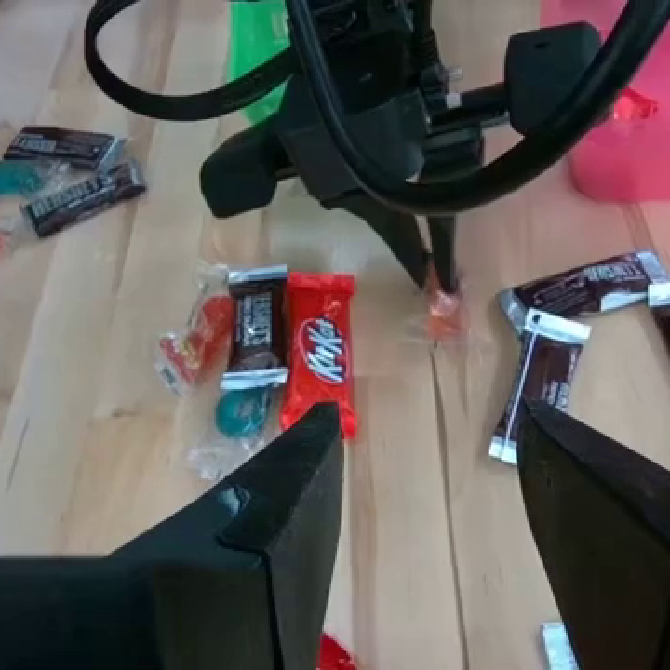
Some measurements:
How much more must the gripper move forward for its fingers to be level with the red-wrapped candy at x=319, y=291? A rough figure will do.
21 centimetres
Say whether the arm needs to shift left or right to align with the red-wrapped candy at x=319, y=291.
left
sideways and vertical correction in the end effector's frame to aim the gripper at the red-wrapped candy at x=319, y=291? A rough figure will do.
5 centimetres to the left, 4 centimetres down
